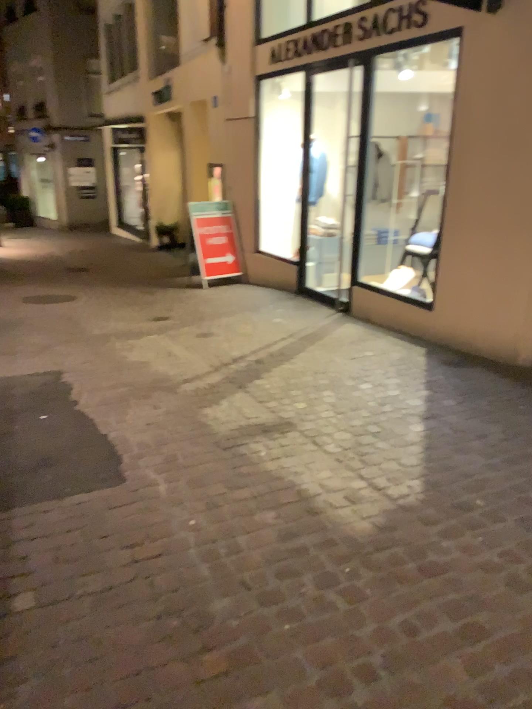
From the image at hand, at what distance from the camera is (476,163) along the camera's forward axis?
4.37 m

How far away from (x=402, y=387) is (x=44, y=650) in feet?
9.25

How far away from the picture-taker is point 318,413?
3598 millimetres

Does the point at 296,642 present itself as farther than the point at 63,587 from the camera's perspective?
No

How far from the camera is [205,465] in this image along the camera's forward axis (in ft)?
9.63

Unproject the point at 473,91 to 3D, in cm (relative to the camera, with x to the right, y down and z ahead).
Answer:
(152, -186, 425)

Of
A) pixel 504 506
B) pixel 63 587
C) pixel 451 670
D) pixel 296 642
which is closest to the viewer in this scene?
pixel 451 670

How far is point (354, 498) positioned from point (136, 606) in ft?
3.59

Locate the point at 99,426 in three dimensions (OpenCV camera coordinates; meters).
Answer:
(-0.97, 0.47, 3.43)

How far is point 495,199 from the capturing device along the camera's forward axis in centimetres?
428

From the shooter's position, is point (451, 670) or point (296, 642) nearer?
point (451, 670)

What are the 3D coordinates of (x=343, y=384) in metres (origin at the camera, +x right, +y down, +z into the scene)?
(0.55, 0.27, 4.07)

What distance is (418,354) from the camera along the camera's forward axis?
4.70 meters

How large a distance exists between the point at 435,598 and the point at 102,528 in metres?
1.31

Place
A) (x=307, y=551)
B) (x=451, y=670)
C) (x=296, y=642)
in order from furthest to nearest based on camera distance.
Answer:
(x=307, y=551)
(x=296, y=642)
(x=451, y=670)

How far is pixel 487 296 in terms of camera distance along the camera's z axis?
14.6ft

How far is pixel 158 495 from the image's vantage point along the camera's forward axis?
8.70 ft

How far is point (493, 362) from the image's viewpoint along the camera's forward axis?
14.6 feet

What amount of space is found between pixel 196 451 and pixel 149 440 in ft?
1.03

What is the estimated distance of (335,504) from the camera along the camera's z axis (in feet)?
8.45

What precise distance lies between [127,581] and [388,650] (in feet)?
3.00

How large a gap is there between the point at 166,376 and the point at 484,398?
87.1 inches
